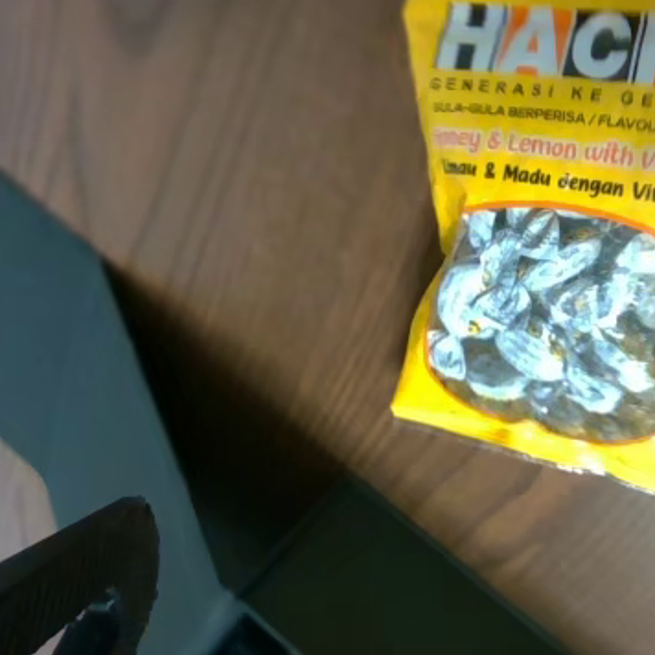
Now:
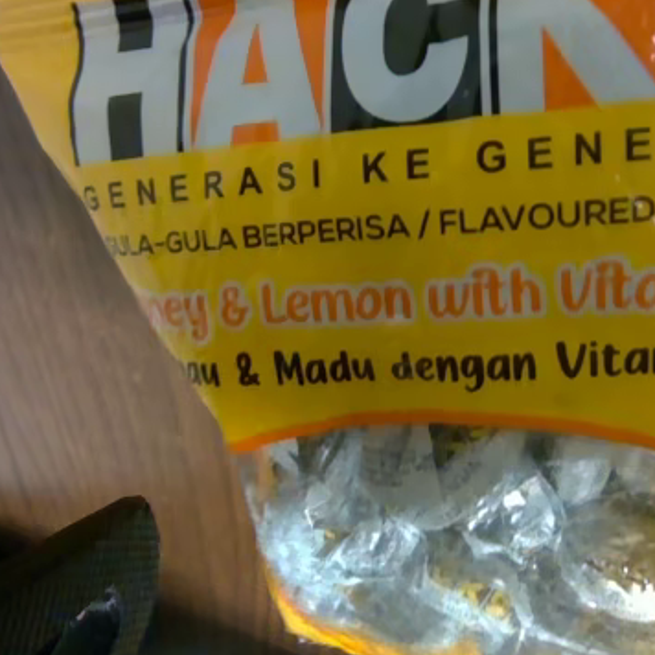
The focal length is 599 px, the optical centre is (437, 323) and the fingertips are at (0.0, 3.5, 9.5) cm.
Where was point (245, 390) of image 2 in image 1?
[486, 180]
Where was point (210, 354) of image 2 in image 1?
[475, 160]
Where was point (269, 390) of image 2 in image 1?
[498, 182]
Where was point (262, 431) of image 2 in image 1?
[487, 201]
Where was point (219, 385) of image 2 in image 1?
[474, 175]
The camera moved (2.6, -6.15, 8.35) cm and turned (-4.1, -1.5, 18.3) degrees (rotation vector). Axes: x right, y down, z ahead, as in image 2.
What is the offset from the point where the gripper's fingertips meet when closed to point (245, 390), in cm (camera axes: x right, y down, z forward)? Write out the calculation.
Same point in image 1: (486, 180)
Lens distortion: small
Without the rotation = (486, 180) rotated by (4.1, 1.5, -18.3) degrees = (447, 123)
Parallax in y = 123 - 390 = -267 px
Pixels from centre = 123 - 323 = -200 px
Depth = (focal length × move down - pixels from centre × move ahead) / parallax = (599 × (-6.15) - (-200) × 8.35) / (-267) = (-3683.85 - (-1670)) / (-267) = -2013.85 / (-267) = 7.5 cm
Right of the camera = (x - centre x) × depth / focal length = (245 - 437) × 7.5 / 599 = -2.4 cm
Down from the camera = (y - centre y) × depth / focal length = (390 - 323) × 7.5 / 599 = 0.8 cm
Offset = (right, down, depth) - fingertips = (-2.4, 0.8, 7.5) - (0.0, 3.5, 9.5) = (-2.4, -2.7, -2.0) cm
Between the fingers? no
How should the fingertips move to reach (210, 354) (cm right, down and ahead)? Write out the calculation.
Same point in image 1: (475, 160)
Lens distortion: small
Without the rotation = (475, 160) rotated by (4.1, 1.5, -18.3) degrees = (430, 107)
Parallax in y = 107 - 354 = -247 px
Pixels from centre = 107 - 323 = -216 px
Depth = (focal length × move down - pixels from centre × move ahead) / parallax = (599 × (-6.15) - (-216) × 8.35) / (-247) = (-3683.85 - (-1803.6)) / (-247) = -1880.25 / (-247) = 7.6 cm
Right of the camera = (x - centre x) × depth / focal length = (210 - 437) × 7.6 / 599 = -2.9 cm
Down from the camera = (y - centre y) × depth / focal length = (354 - 323) × 7.6 / 599 = 0.4 cm
Offset = (right, down, depth) - fingertips = (-2.9, 0.4, 7.6) - (0.0, 3.5, 9.5) = (-2.9, -3.1, -1.9) cm
Between the fingers? no
